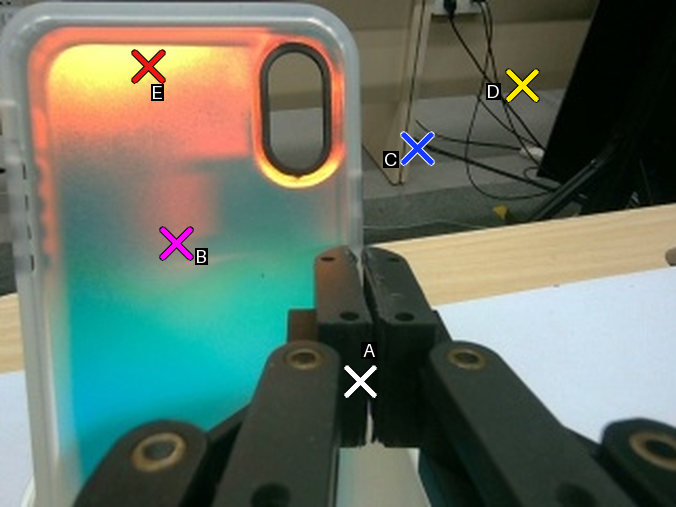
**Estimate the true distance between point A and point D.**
Around 1.741 m.

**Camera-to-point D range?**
Point D sits about 1.590 m away.

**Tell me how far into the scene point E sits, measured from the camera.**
The depth is 0.117 m.

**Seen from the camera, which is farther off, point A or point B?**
Looks like point B.

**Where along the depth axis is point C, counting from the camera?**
Roughly 1.922 m from the viewpoint.

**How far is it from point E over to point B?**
That's roughly 0.048 m.

